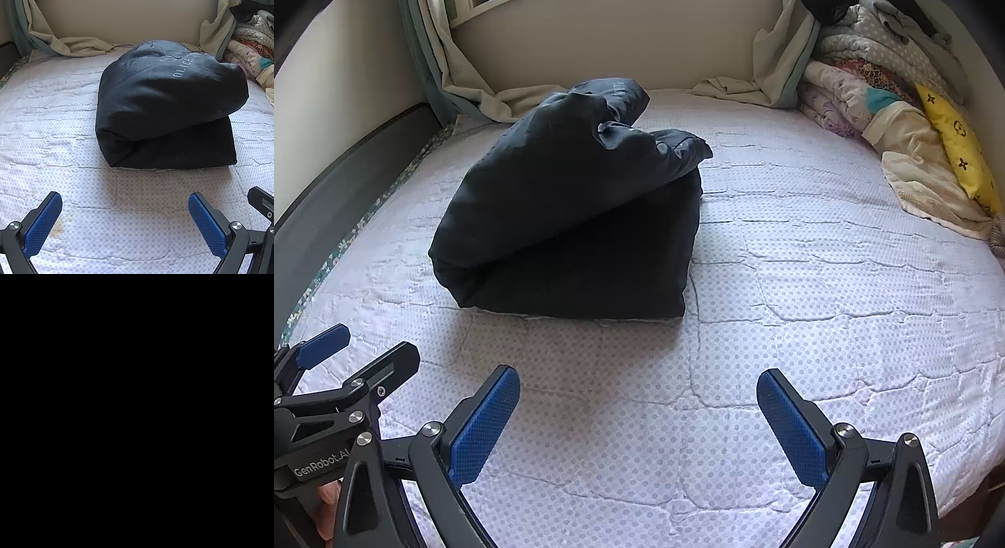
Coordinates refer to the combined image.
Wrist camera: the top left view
I'd like the distance from the camera to the dark navy padded garment @ (166, 110). Reply in plain English. 199 millimeters or so.
I'd like to know the distance between the spot at pixel (207, 113) and the white quilted mattress @ (3, 135). Reply in plain English. Roughly 471 millimeters in a straight line.
How far is the white quilted mattress @ (3, 135) from where the picture was taken? Reply in plain English. About 303 millimeters from the camera.
Of the spot at pixel (207, 113) and the spot at pixel (72, 94), which is a longer way from the camera? Reply in plain English. That's the spot at pixel (72, 94).
camera to the spot at pixel (77, 253) distance pls
Reply in plain English. Roughly 148 millimeters from the viewpoint.
In this picture, how far from the camera is the spot at pixel (70, 175)? Reply in plain English. Roughly 235 millimeters from the viewpoint.
